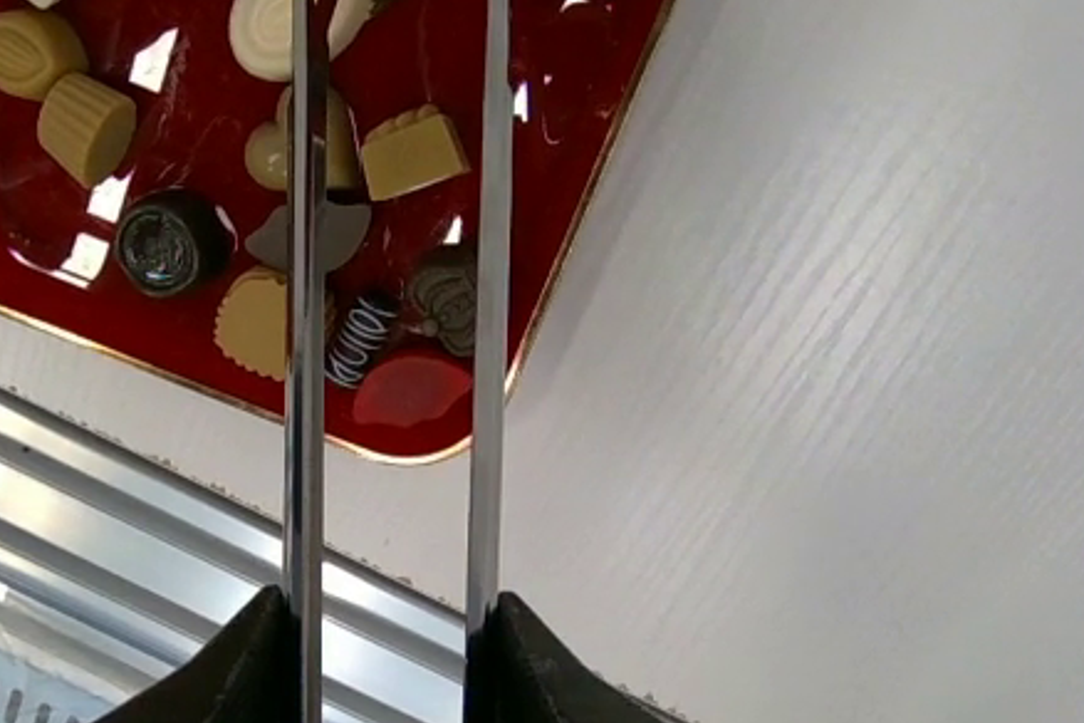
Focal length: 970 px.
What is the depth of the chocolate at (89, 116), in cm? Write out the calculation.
True size ≈ 2.2 cm
Endpoints: (65, 166), (106, 84)
Size in pixels = √((106 − 65)² + (166 − 84)²) = 92 px
Depth = focal length × true size / size in pixels = 970 × 2.2 / 92 = 23.2 cm
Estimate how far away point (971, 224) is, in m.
0.231
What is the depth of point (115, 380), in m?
0.285
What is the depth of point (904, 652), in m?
0.279
